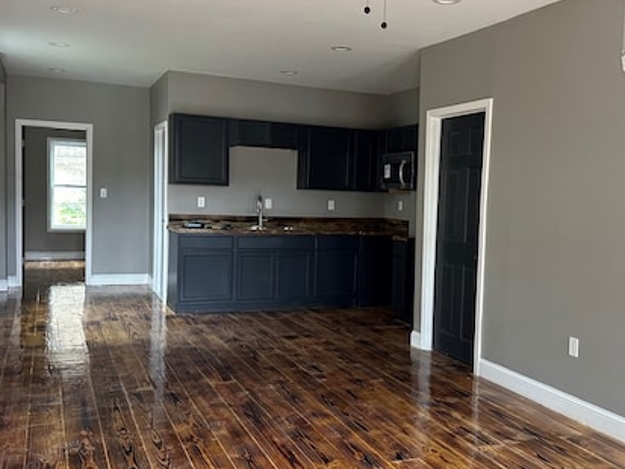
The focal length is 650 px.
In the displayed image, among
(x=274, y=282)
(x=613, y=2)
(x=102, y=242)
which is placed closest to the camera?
(x=613, y=2)

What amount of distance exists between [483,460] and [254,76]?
5.02 m

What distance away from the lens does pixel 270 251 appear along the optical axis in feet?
23.3

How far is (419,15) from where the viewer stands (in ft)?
14.6

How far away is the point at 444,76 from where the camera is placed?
5125mm

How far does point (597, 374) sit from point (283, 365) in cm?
222

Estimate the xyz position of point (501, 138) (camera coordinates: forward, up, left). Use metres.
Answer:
(4.48, 0.67, -1.32)

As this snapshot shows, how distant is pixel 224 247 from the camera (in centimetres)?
694

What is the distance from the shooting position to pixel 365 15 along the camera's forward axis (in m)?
4.57

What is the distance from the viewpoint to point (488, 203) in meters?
4.59

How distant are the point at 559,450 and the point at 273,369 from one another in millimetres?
2123

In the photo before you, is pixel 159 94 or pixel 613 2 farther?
pixel 159 94

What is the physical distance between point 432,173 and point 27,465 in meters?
3.57

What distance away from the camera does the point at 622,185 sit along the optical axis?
3.53 meters

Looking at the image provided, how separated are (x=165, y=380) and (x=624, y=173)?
3150 mm

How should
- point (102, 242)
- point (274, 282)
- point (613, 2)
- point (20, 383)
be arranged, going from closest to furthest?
point (613, 2)
point (20, 383)
point (274, 282)
point (102, 242)

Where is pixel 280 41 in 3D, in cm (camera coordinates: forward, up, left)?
(541, 158, 25)

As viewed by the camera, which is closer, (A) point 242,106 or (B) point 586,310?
(B) point 586,310

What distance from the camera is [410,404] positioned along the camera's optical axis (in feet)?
13.1

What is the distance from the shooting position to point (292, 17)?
4.66m

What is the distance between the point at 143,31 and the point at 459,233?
2.95 meters

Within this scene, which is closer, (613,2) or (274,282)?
(613,2)

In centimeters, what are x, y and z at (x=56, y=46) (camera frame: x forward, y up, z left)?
(611, 171, 231)
